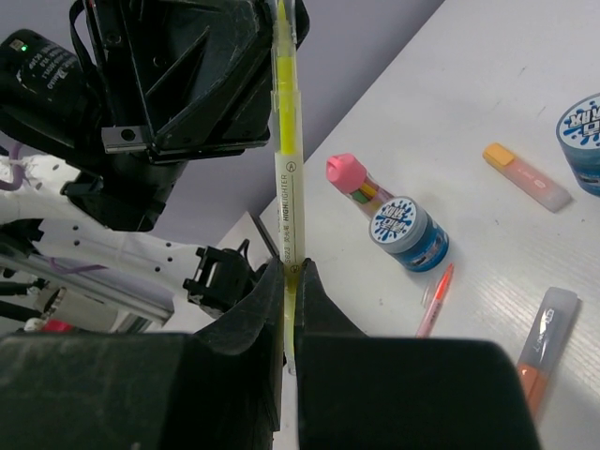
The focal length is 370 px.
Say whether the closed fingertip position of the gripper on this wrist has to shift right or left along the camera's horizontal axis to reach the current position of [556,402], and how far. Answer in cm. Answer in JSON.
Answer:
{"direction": "right", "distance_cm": 19.8}

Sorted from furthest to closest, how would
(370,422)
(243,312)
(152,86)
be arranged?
(152,86)
(243,312)
(370,422)

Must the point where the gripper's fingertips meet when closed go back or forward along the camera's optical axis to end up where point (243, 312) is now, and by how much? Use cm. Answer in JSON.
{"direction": "back", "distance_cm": 5.8}

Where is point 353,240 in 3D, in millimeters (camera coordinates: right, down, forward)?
(66, 26, 537)

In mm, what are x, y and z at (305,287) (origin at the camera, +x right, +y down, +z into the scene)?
(-1, 20, 111)

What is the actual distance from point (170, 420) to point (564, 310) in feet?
1.160

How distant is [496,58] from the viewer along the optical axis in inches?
20.76

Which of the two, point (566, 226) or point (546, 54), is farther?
point (546, 54)

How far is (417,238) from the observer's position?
38.8 centimetres

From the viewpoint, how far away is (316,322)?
0.085 m

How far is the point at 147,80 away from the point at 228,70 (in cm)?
5.6

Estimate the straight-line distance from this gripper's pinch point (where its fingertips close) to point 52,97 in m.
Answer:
0.181

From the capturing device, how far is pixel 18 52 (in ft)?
0.677

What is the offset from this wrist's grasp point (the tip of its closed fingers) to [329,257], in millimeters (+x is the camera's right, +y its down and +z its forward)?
(38, 33, 405)

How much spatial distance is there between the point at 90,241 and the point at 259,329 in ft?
1.470

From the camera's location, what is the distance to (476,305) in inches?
14.33

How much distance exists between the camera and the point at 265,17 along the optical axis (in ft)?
0.359

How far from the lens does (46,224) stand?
17.13 inches

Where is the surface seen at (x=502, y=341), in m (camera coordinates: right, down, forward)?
(0.176, 0.108, 0.330)

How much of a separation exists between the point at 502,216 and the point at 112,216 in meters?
0.380

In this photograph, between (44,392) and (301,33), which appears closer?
(44,392)

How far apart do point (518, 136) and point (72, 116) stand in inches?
17.57

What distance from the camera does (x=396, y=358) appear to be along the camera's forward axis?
33mm

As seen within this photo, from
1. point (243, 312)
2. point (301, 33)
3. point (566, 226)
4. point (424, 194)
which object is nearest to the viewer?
point (243, 312)

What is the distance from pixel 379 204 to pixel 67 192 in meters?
0.327

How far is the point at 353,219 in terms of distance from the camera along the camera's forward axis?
0.561 metres

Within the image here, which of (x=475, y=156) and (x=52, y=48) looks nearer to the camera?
(x=52, y=48)
